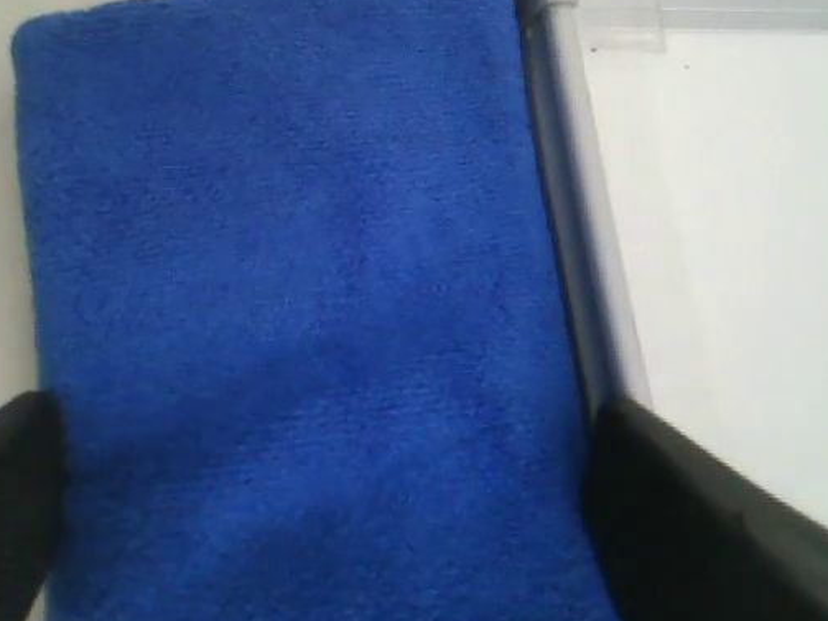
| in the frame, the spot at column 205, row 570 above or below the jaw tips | below |
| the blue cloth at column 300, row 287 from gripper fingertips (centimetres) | 2.5 |
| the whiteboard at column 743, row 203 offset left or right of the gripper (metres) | right by 0.087 |
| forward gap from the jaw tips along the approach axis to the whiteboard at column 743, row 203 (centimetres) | 6.4 |
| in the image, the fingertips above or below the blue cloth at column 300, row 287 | below |
